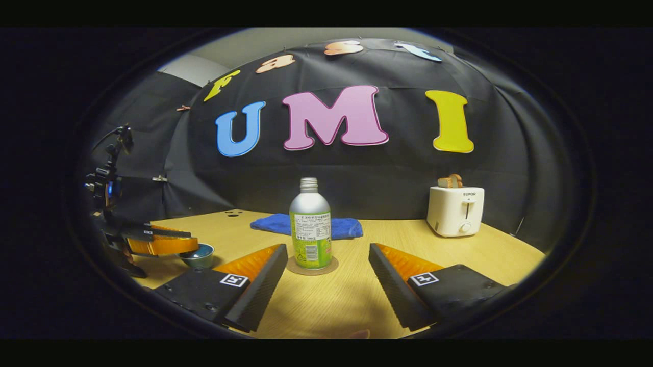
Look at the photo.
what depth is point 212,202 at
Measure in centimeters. 63.1
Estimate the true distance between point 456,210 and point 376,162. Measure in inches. 11.6
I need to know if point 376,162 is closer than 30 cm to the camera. no
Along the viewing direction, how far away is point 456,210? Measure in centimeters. 26.3
